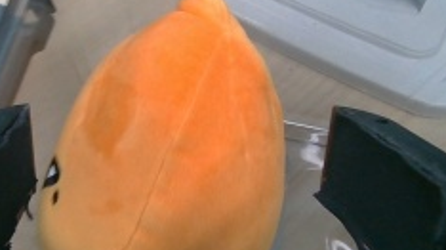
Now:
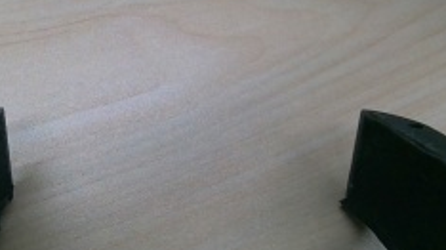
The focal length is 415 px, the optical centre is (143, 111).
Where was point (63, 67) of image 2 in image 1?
out of view
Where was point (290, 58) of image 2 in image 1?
out of view
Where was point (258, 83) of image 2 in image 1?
out of view
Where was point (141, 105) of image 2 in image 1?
out of view
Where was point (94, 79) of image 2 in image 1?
out of view
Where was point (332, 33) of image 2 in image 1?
out of view
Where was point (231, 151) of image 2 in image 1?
out of view
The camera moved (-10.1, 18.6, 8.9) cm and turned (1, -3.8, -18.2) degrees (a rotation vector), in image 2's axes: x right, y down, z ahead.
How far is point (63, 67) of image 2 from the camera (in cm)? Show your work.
Match in image 1: out of view, so can't triangulate
Depth ≈ 11.9 cm
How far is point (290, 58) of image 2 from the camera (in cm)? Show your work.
Match in image 1: out of view, so can't triangulate
Depth ≈ 12.0 cm
